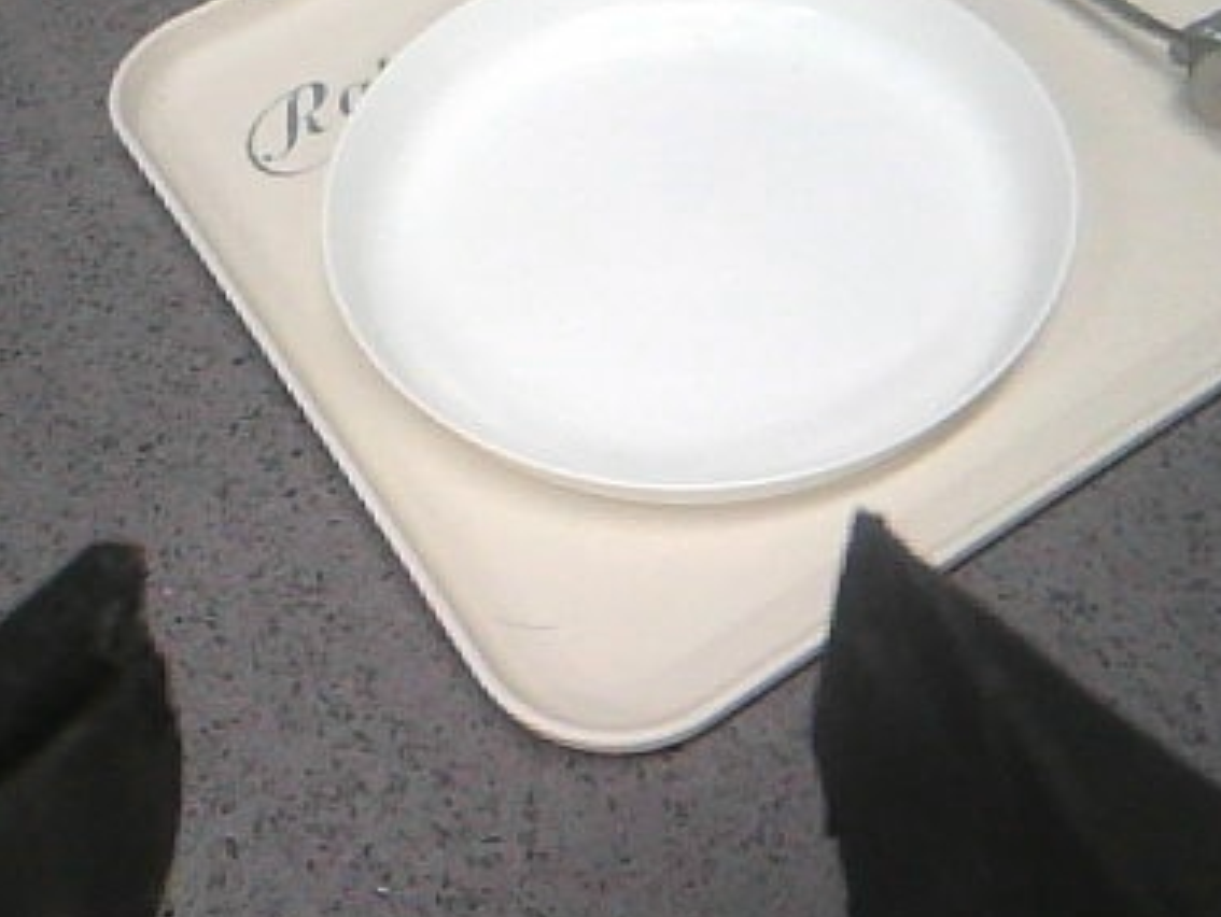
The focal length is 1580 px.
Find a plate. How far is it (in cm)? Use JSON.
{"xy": [696, 221], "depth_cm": 40.5}
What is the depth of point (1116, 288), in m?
0.380
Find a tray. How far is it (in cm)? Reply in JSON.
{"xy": [612, 618], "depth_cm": 34.0}
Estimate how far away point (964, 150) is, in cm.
40.4
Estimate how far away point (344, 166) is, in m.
0.410
